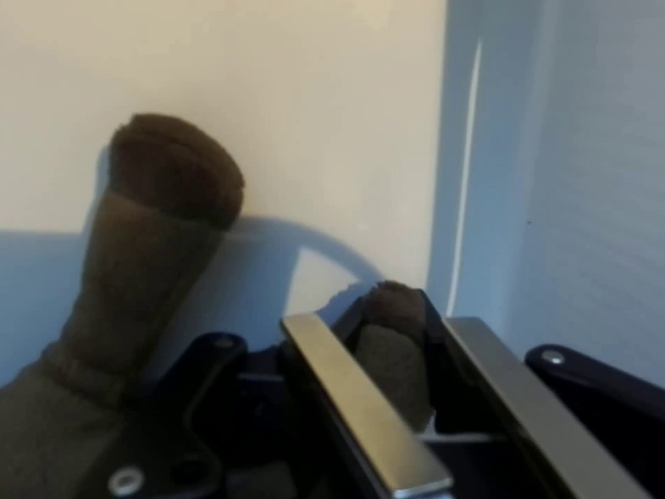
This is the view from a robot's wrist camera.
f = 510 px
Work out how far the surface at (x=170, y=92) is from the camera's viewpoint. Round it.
0.13 meters.

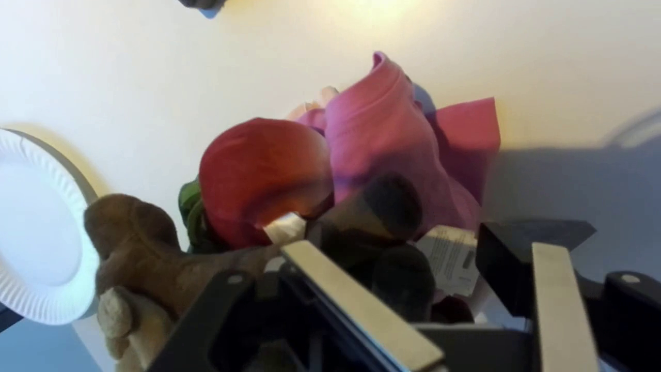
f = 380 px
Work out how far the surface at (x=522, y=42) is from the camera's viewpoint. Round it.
0.24 meters.

